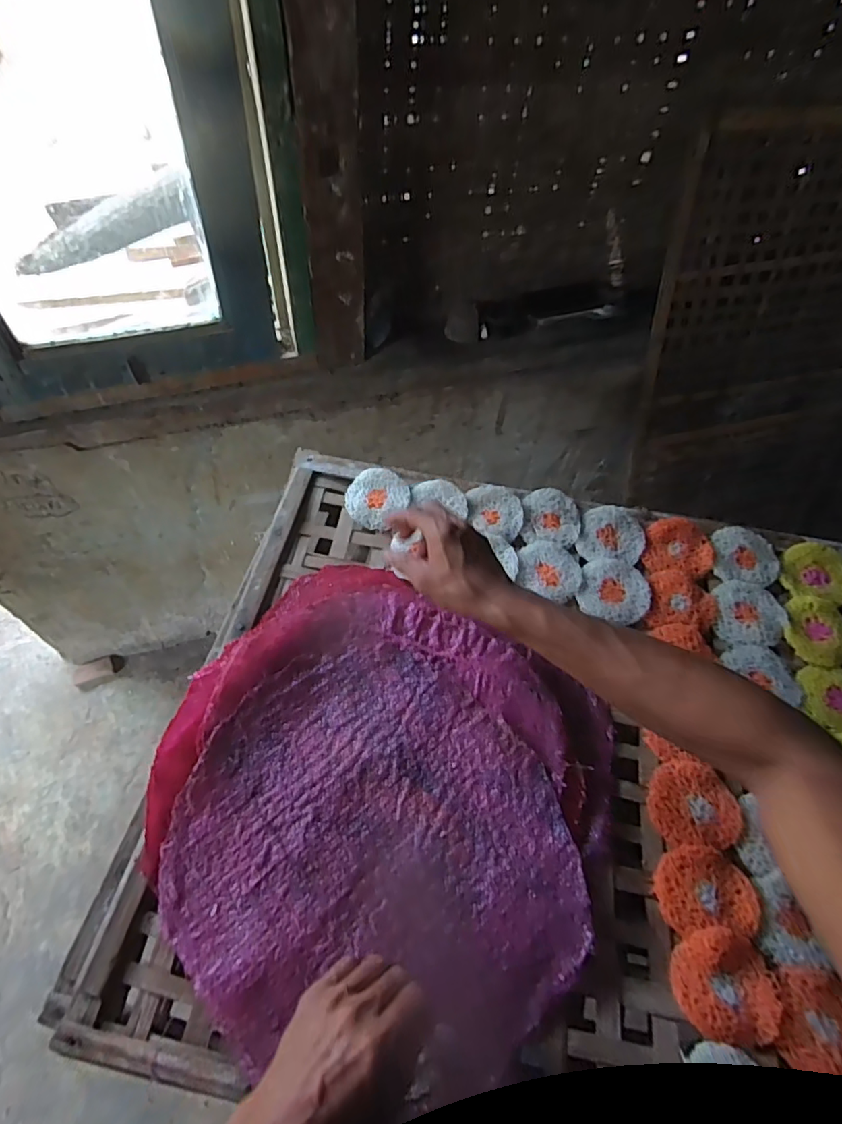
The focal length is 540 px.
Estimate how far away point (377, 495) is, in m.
0.67
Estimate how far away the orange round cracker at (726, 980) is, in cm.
43.2
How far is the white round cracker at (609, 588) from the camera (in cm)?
60.6
